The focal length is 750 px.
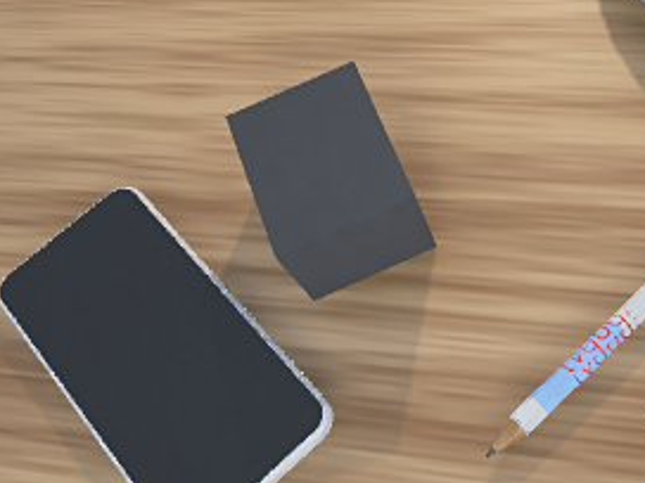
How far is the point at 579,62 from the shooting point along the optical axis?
1.107 feet

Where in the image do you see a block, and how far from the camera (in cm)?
(328, 183), 29.8 cm

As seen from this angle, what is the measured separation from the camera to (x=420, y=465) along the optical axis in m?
0.277

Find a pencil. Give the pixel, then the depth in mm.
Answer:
(627, 320), 266 mm

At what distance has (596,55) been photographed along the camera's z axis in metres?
0.336

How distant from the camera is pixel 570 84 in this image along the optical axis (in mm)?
334

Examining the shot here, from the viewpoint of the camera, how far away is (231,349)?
31.8 centimetres

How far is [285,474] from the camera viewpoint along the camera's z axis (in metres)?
0.294

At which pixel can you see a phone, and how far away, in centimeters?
(164, 365), 32.4 centimeters

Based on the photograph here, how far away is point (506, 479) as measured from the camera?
0.865ft
